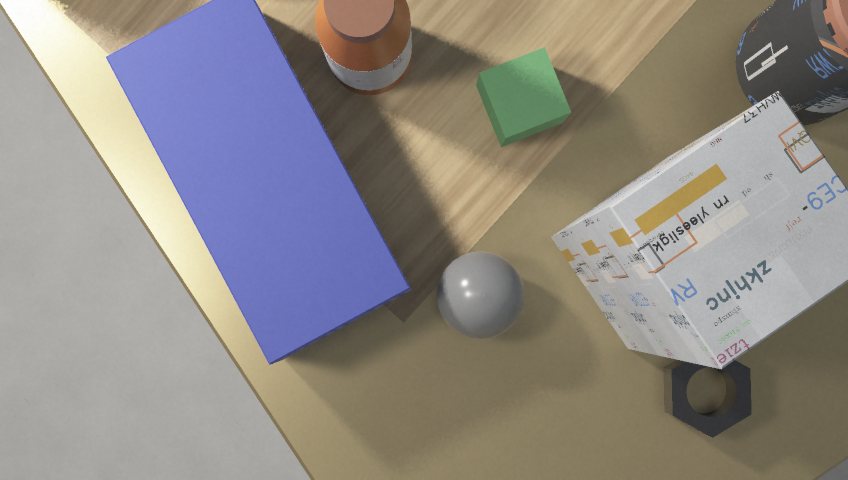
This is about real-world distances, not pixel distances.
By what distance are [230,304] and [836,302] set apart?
30.6 centimetres

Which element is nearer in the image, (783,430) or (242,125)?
(242,125)

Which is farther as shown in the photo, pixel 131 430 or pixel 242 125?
pixel 131 430

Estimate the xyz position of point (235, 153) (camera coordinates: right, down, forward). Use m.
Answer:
(-0.087, -0.040, 0.561)

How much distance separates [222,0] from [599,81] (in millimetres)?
194

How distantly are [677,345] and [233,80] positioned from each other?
236 mm

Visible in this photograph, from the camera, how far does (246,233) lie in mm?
559

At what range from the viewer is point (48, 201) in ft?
4.416

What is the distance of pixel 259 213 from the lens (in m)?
0.559

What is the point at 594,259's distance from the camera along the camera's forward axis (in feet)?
1.740

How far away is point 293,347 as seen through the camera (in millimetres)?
556

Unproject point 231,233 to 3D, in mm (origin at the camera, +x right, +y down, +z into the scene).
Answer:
(-88, -3, 559)

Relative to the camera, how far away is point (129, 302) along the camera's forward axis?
1.340 meters

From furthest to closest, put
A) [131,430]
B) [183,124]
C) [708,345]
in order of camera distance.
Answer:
[131,430], [183,124], [708,345]

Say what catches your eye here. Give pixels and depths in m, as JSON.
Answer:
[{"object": "ball", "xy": [480, 295], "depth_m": 0.573}, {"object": "cube", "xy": [522, 97], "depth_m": 0.587}]

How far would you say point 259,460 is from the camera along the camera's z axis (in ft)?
4.368

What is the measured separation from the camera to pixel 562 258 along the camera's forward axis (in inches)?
24.29

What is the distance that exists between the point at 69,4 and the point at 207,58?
0.108m
